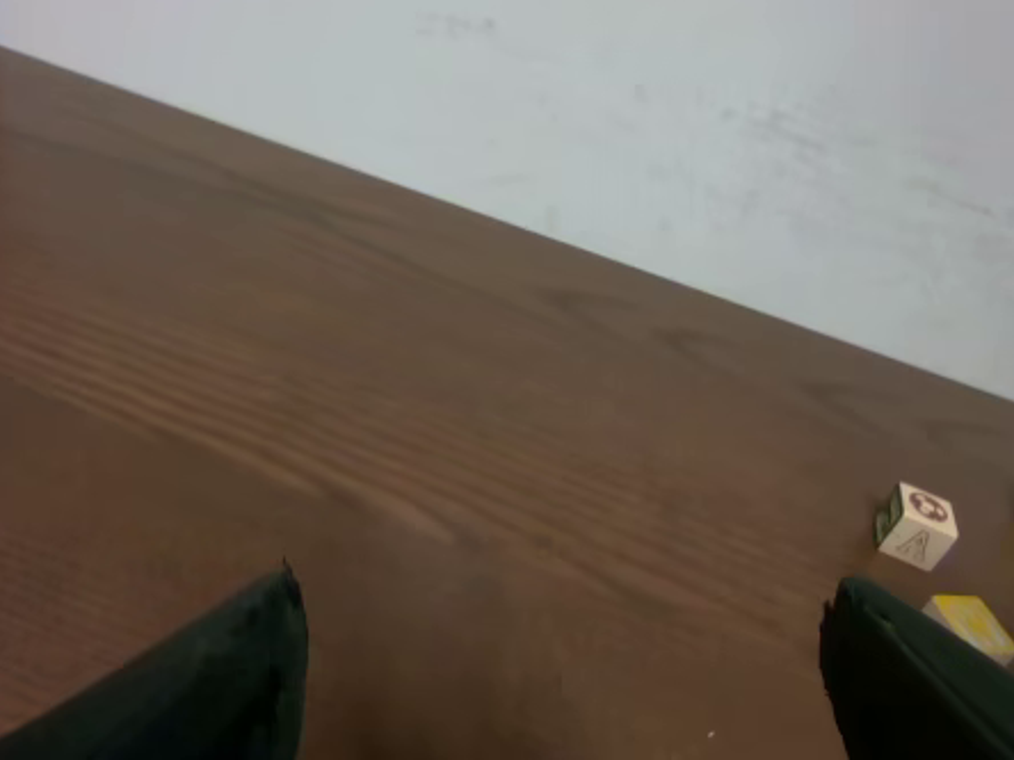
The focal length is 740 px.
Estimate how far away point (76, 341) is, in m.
0.348
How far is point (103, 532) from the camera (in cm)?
27.1
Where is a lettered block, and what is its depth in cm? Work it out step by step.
Pixel: (914, 519)
Edges: (902, 560), (930, 493)
Size in pixels = √((930 - 902)² + (560 - 493)²) = 73 px
True size ≈ 3.9 cm
Depth = focal length × true size / size in pixels = 740 × 3.9 / 73 = 39.5 cm
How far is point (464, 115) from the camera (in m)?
0.569
